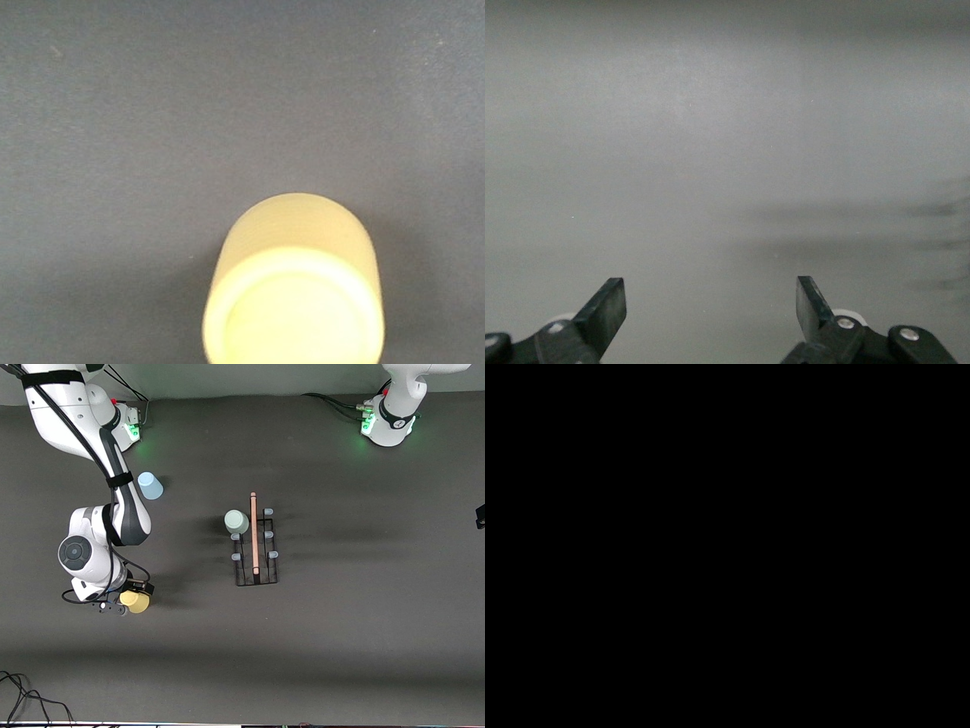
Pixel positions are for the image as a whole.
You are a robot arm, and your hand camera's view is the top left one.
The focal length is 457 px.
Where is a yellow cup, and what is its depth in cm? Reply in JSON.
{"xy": [294, 315], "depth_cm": 13.7}
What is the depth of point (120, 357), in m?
0.228
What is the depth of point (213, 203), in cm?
21.6
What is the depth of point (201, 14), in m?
0.203
